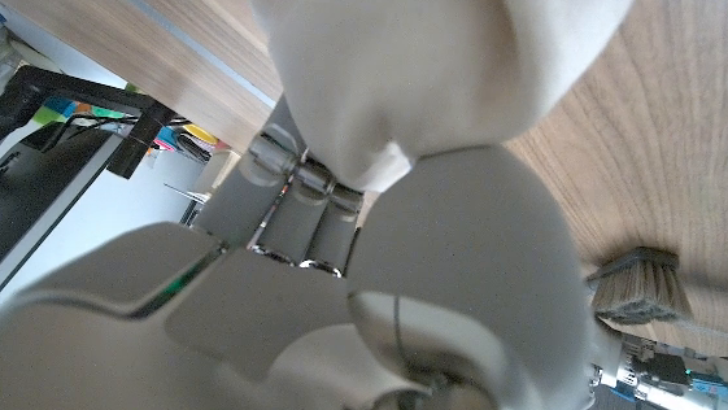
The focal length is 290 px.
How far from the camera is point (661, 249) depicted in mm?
290

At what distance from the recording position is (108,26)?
0.319 meters

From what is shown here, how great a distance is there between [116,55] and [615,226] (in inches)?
24.25

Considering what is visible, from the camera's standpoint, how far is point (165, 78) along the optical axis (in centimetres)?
38.5

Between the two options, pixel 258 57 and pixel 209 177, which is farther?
pixel 209 177

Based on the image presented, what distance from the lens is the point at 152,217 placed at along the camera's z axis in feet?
6.299

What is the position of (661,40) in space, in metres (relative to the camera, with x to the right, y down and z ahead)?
(0.140, -0.071, 0.131)

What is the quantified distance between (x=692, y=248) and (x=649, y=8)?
0.874 feet

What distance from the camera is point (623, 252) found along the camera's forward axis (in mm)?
325

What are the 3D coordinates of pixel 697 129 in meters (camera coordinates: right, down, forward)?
(0.194, -0.041, 0.162)

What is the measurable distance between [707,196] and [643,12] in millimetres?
167

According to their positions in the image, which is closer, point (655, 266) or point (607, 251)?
point (655, 266)

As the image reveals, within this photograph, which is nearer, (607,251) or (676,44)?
(676,44)

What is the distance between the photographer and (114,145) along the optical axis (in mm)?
596

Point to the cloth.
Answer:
(441, 51)

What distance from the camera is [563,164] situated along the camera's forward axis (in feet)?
0.762

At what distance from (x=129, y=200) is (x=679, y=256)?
2371 millimetres

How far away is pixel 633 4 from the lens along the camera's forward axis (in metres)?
0.123
